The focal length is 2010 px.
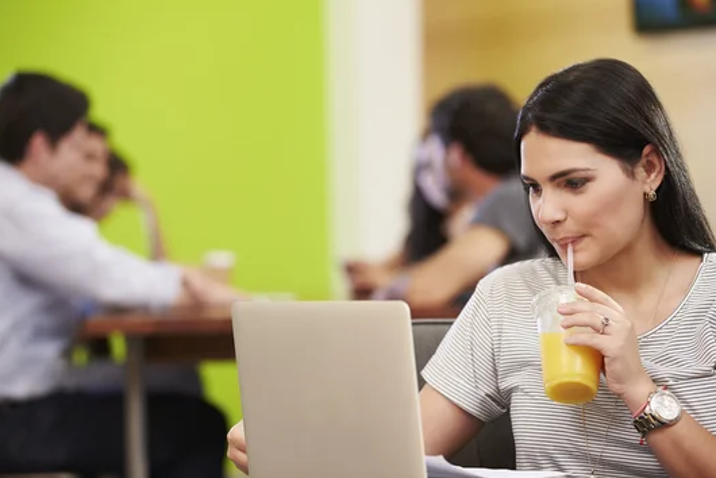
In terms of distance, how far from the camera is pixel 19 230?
5019 mm

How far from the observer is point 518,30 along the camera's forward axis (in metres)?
7.87

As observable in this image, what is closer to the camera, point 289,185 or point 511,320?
point 511,320

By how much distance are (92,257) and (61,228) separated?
117 millimetres

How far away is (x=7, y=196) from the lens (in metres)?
5.05

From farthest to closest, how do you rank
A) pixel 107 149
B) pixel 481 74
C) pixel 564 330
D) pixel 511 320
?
pixel 481 74
pixel 107 149
pixel 511 320
pixel 564 330

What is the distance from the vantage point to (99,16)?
833 centimetres

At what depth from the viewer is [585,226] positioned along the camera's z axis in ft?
8.84

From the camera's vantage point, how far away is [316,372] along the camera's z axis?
2491 millimetres

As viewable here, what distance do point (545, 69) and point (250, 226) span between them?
1.53 meters

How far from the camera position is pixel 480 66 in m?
8.10

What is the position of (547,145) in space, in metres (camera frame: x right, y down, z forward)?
(0.26, -0.13, 2.74)

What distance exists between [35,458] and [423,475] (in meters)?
2.69

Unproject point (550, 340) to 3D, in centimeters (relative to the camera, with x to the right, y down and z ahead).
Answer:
(24, 13, 254)

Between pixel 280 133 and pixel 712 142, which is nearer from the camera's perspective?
pixel 712 142

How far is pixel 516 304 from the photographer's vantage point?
2.98m

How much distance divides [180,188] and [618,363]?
19.6 feet

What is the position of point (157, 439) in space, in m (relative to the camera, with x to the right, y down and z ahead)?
(-0.53, 0.53, 5.27)

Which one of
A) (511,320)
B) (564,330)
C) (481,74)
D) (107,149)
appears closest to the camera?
(564,330)

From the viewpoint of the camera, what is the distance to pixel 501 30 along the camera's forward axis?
797 cm

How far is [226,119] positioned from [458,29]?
1055mm

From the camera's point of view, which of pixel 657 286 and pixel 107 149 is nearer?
pixel 657 286

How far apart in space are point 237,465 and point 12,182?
2539 mm
